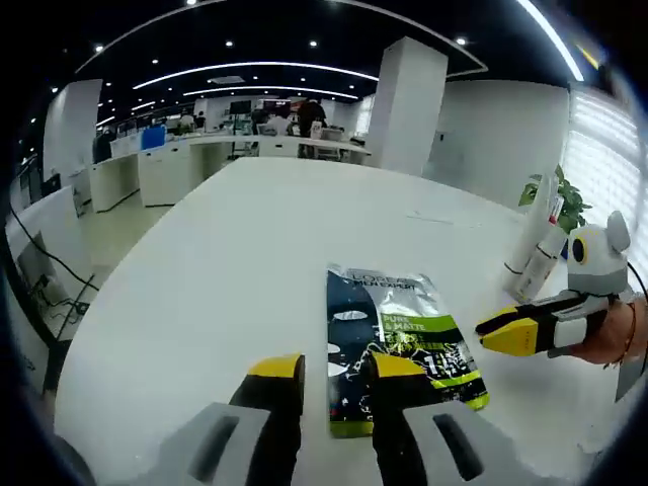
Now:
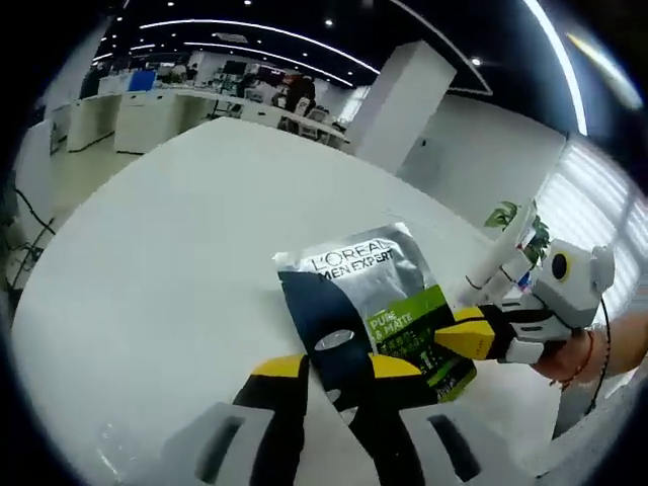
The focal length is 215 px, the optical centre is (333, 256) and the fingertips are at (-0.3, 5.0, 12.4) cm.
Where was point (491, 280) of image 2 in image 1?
[530, 262]
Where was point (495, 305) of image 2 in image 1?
[531, 303]
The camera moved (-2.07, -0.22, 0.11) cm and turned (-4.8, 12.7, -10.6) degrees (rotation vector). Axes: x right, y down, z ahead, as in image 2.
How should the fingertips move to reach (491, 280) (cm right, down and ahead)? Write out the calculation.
Match in image 1: (530, 262)
Lens distortion: too large to triangulate
Estimated depth ≈ 24.7 cm
Right of the camera ≈ 22.8 cm
Down from the camera ≈ 3.5 cm
Offset = (right, down, depth) − fingertips = (22.8, 3.5, 24.7) − (-0.3, 5.0, 12.4) = (23.1, -1.5, 12.3) cm
Between the fingers? no
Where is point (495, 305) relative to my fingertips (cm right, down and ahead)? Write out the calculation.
Match in image 1: (531, 303)
Lens distortion: too large to triangulate
Estimated depth ≈ 15.4 cm
Right of the camera ≈ 15.1 cm
Down from the camera ≈ 4.5 cm
Offset = (right, down, depth) − fingertips = (15.1, 4.5, 15.4) − (-0.3, 5.0, 12.4) = (15.4, -0.5, 3.0) cm
Between the fingers? no
